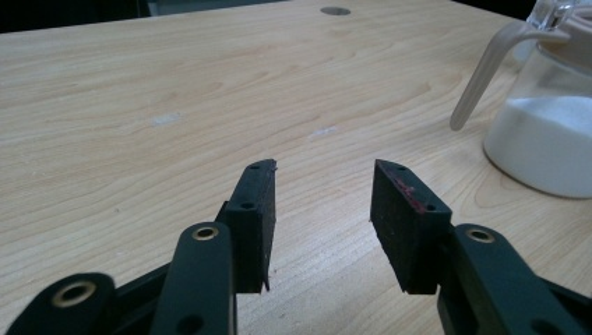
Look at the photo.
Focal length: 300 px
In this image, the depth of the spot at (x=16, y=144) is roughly 0.210 m.
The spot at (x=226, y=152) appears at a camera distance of 0.213 m.
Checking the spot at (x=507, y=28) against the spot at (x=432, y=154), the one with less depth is the spot at (x=507, y=28).
